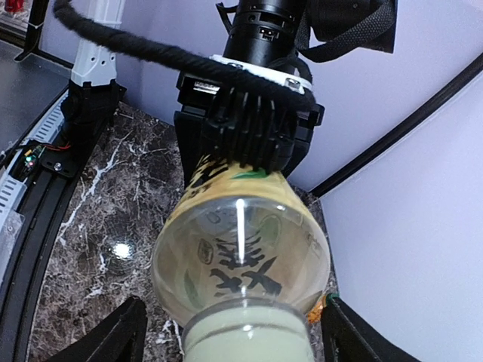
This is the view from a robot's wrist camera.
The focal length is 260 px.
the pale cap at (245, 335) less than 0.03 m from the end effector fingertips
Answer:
No
